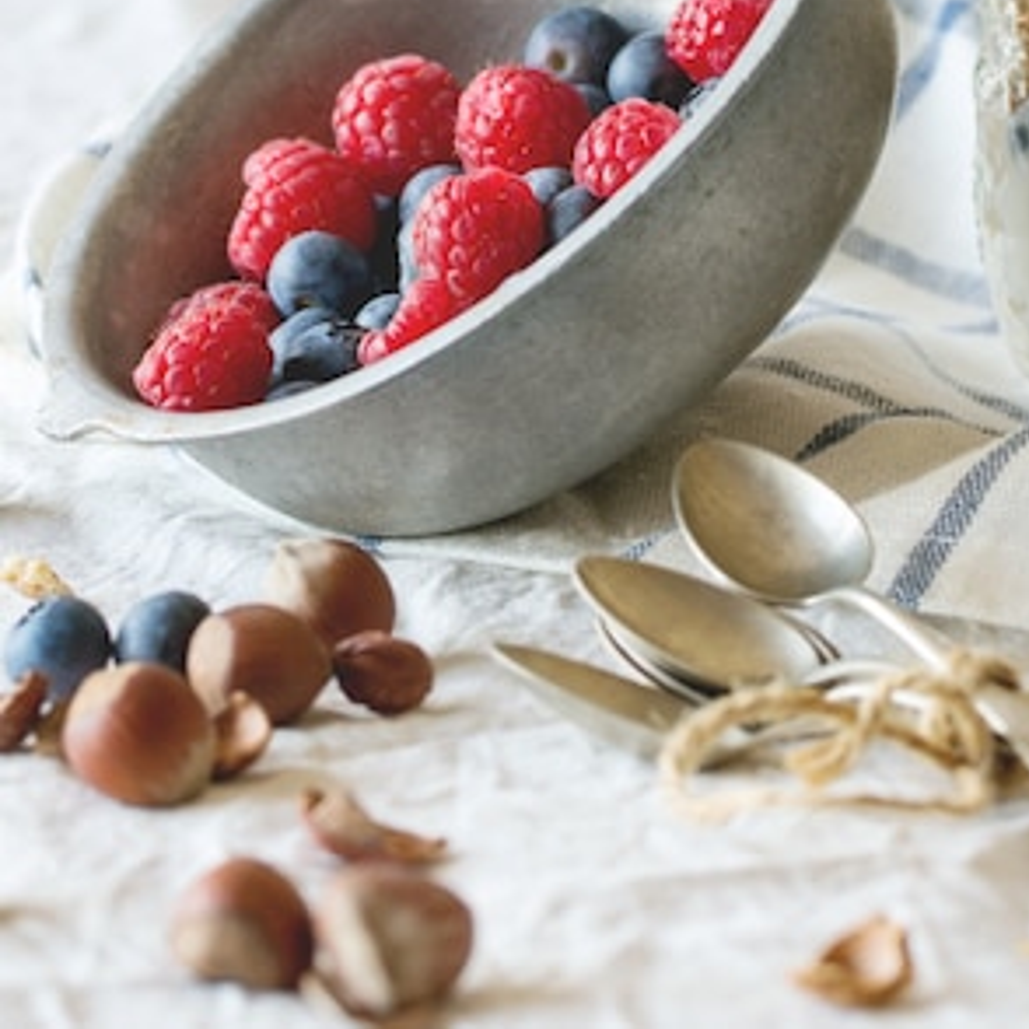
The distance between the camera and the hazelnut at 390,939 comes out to 68 centimeters.
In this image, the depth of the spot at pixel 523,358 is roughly 78 centimeters.
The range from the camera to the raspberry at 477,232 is 80 centimeters.
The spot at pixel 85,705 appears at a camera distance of 74 centimeters.
